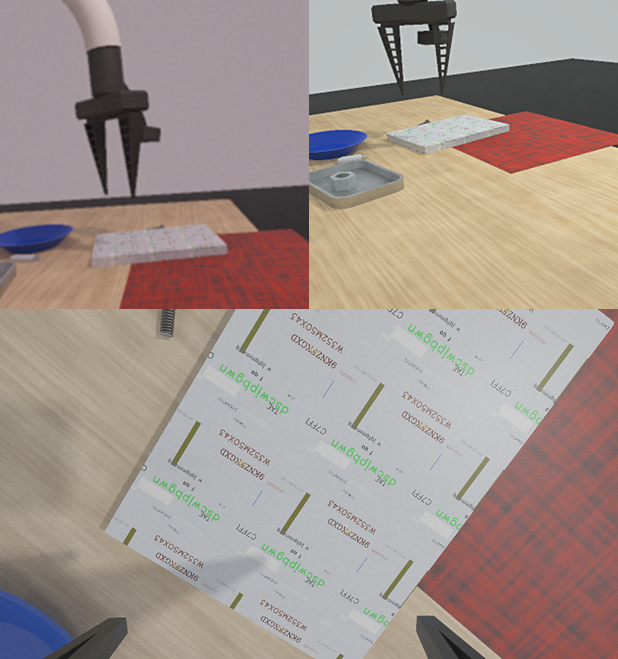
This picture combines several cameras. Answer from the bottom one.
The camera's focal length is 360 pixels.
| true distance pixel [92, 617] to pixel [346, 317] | 19.3 cm |
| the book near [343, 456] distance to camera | 15.8 cm |
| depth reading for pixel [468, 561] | 18.1 cm |
